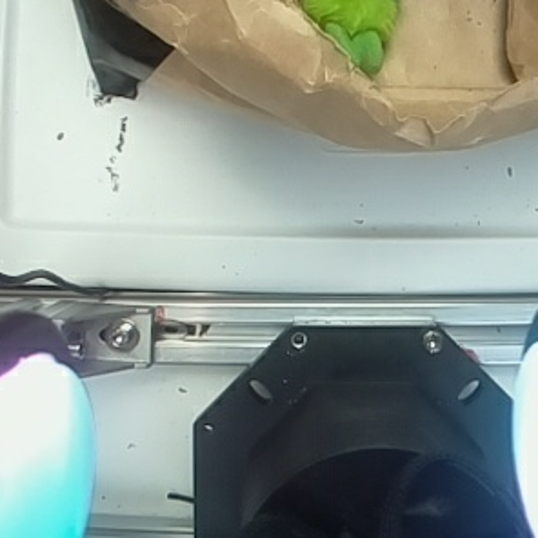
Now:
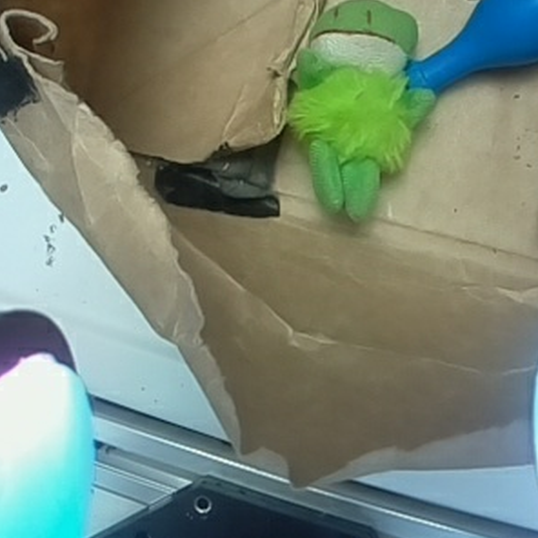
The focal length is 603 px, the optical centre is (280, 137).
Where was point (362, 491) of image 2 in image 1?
[418, 299]
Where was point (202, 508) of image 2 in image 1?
[299, 343]
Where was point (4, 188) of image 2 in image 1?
[61, 136]
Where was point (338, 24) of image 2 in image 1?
out of view
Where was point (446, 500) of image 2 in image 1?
[482, 286]
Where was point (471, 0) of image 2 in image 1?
out of view
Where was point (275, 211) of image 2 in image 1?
hidden
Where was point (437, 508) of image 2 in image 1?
[477, 295]
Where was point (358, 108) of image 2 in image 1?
out of view
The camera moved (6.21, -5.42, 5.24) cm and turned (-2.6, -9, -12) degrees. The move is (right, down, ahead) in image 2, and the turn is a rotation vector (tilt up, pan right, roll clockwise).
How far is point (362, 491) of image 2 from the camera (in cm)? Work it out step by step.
Match in image 1: (418, 299)
Lens distortion: too large to triangulate
Depth ≈ 22.4 cm
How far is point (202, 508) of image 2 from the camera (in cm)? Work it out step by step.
Match in image 1: (299, 343)
Lens distortion: too large to triangulate
Depth ≈ 22.2 cm
